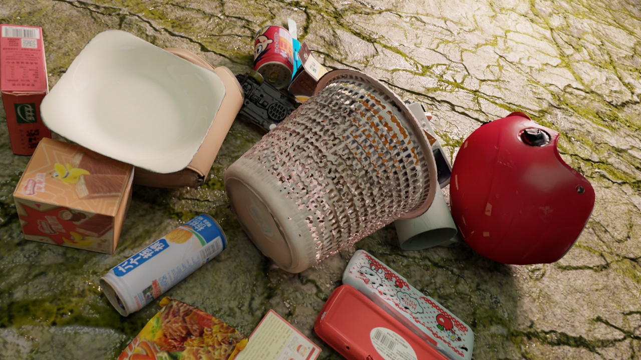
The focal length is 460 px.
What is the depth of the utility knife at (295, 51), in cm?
83.7
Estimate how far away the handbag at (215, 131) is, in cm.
60.7
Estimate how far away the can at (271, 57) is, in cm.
77.1
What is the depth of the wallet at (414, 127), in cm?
73.1
